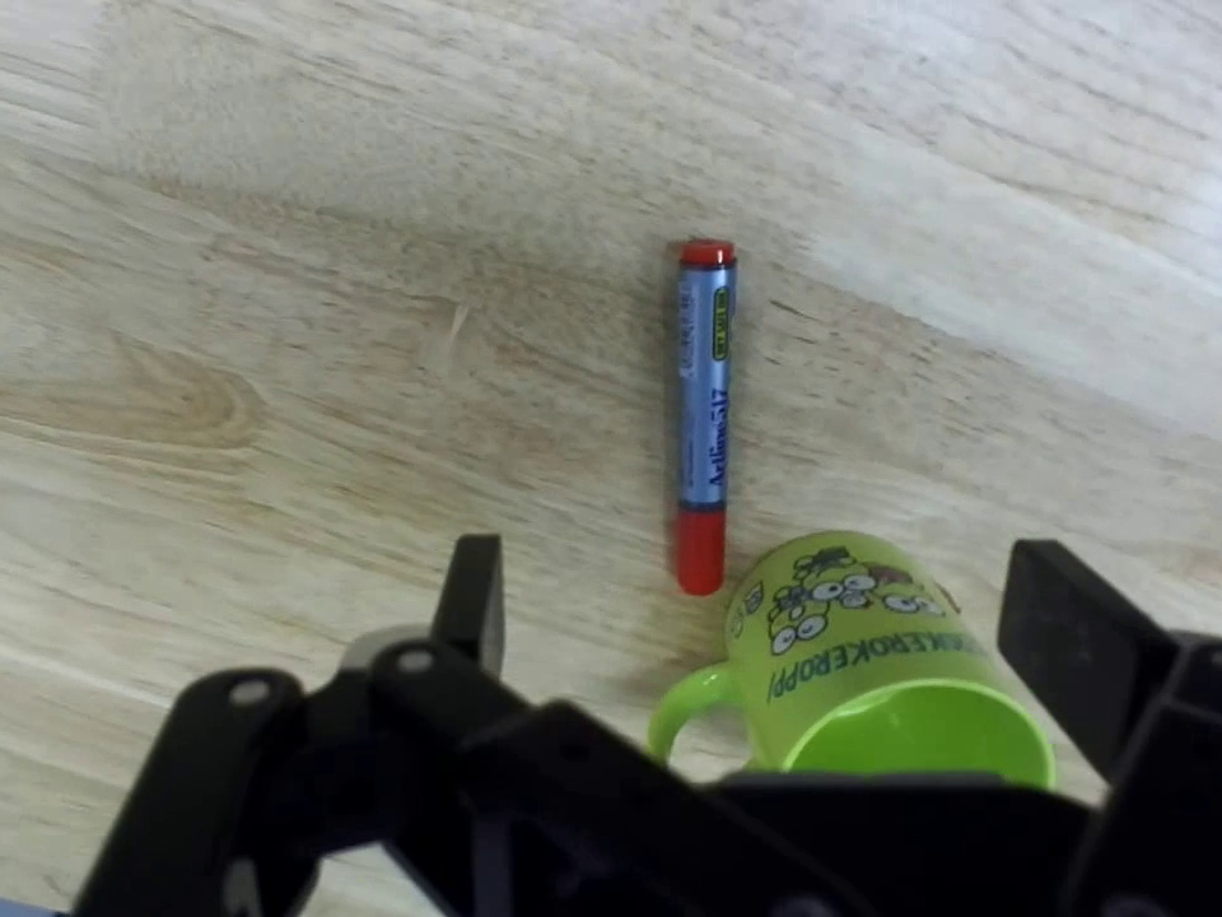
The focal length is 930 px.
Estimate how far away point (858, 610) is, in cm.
30.3
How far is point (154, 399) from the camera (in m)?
0.328
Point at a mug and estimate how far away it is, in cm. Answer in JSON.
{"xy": [859, 676], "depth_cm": 27.5}
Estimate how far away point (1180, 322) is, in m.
0.329
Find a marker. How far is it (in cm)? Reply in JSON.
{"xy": [707, 252], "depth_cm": 30.1}
